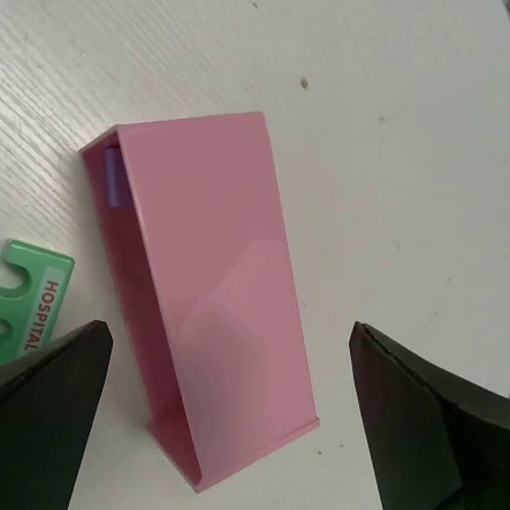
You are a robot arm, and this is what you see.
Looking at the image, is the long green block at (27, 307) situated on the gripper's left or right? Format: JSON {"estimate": "left"}
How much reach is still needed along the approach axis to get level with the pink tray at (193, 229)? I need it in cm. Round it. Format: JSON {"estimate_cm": 6}
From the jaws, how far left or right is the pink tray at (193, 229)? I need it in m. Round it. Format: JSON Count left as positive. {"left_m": 0.02}
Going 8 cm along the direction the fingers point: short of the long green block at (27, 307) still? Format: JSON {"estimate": false}
